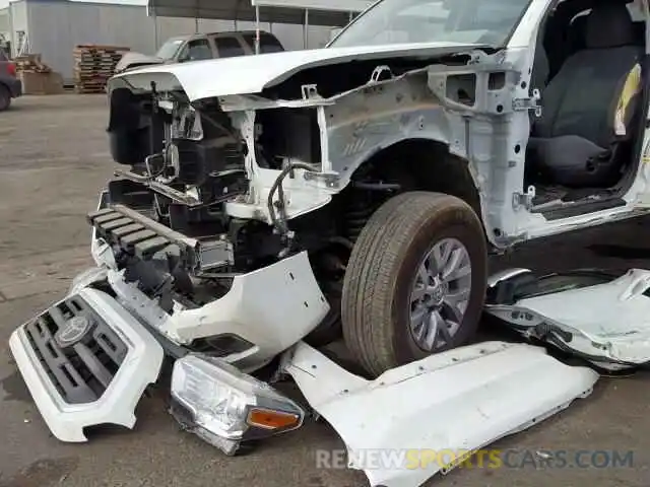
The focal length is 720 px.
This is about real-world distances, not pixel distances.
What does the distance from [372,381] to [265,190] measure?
931 mm

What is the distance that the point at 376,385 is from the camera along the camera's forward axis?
2.94m

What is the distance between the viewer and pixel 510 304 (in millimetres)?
3812

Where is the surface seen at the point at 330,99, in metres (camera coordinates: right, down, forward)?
(0.02, -0.58, 2.91)

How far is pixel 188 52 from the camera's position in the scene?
16016mm

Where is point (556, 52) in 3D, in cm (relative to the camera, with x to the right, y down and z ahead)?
(168, -139, 525)

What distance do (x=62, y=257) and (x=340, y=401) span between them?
3692mm

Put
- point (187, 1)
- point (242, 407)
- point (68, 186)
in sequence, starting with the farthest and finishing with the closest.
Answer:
point (187, 1)
point (68, 186)
point (242, 407)

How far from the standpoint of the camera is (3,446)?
2998 mm

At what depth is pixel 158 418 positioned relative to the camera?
3.21 meters

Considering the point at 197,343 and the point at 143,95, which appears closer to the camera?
the point at 197,343

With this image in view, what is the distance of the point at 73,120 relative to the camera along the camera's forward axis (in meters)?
17.4

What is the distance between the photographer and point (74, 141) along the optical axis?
44.5 ft

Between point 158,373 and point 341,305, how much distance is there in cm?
84

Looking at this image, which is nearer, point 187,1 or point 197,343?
point 197,343

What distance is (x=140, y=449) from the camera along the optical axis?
2947 mm

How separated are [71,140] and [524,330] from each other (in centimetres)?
1189

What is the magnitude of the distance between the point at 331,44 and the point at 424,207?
6.35 ft

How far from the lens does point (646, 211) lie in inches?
182

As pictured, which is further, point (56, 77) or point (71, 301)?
point (56, 77)

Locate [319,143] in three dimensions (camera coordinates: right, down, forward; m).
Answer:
(-0.02, -0.43, 3.09)

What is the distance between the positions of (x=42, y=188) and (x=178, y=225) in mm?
6027

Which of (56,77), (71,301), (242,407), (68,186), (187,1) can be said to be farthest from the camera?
(56,77)
